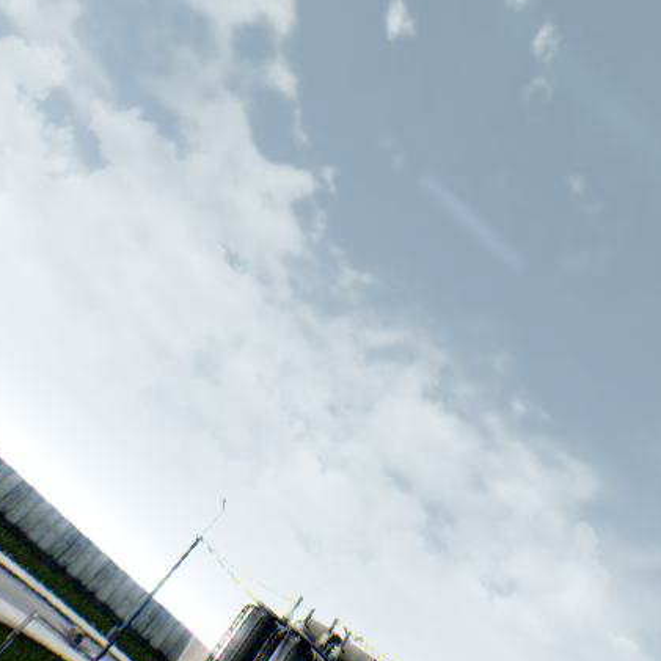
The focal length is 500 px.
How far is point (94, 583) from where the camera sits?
52072mm

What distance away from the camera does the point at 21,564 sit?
41.3m

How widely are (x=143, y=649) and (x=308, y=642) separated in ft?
137

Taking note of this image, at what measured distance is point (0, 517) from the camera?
4860cm

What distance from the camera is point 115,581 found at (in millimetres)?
52973

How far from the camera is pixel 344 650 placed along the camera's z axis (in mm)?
19139

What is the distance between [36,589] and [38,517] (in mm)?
13922

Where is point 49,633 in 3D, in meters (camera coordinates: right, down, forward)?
(-14.51, 15.56, 30.41)

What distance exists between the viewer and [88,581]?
51800mm

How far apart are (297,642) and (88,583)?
42210mm

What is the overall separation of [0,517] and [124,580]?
12637mm

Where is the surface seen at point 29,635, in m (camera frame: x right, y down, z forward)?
(-13.98, 14.03, 27.39)

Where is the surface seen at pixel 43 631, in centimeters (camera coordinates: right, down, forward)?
(-1447, 1509, 2967)

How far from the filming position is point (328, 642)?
20.2 m

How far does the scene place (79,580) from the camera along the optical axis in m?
51.4

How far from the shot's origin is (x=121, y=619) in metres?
53.1
